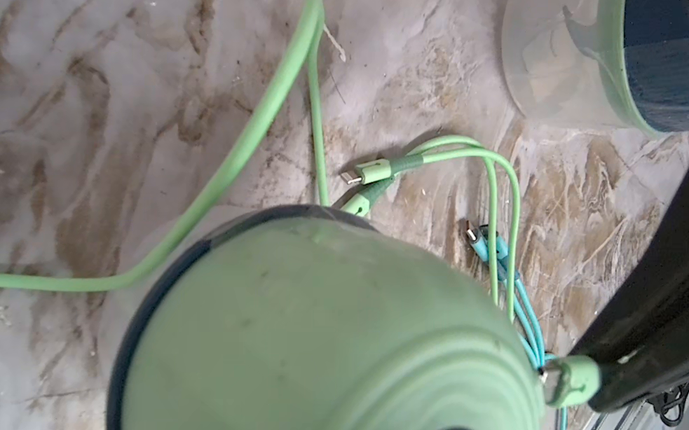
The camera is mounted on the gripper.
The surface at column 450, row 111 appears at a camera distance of 22.8 centimeters.
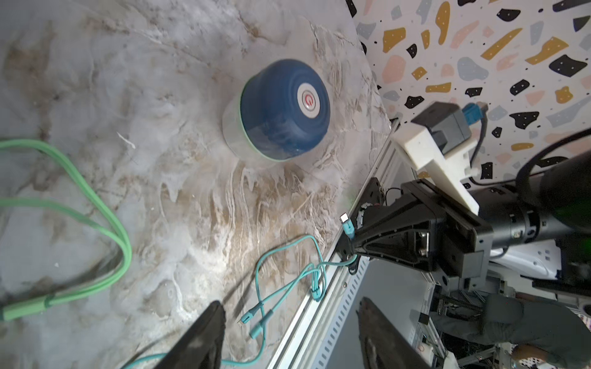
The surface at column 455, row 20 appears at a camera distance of 40.0 centimeters.
